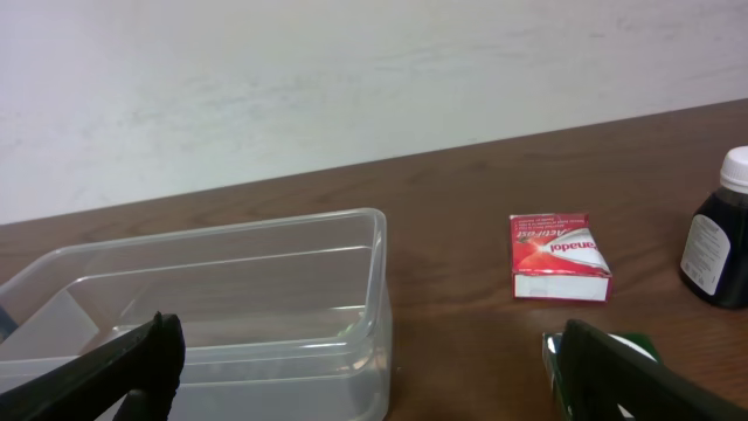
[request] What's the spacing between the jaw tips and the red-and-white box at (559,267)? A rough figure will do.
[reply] About 25 centimeters
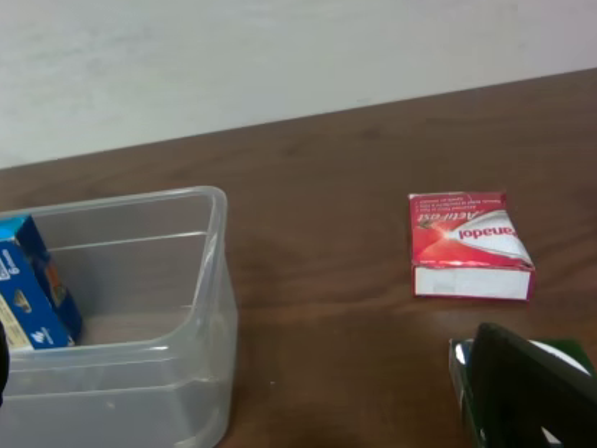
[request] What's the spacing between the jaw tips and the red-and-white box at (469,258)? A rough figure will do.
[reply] About 25 centimeters
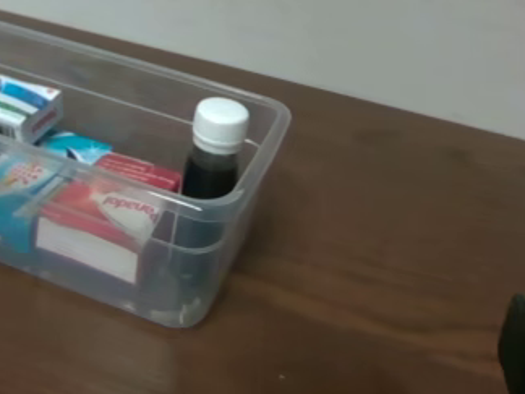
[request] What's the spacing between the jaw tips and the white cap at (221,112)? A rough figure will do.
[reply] About 20 centimeters
